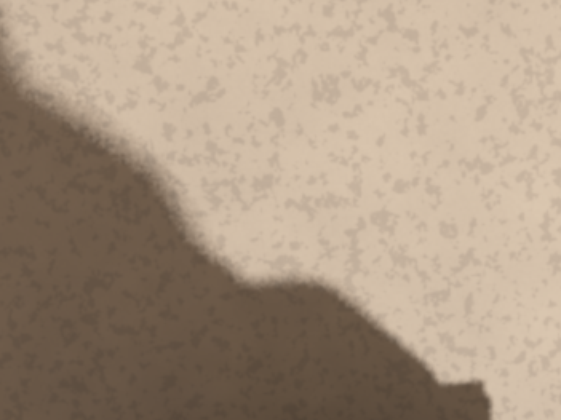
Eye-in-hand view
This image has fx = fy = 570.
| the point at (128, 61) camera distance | 0.13 m |
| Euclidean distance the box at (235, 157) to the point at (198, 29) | 0.03 m |
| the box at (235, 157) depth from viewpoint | 0.13 m |
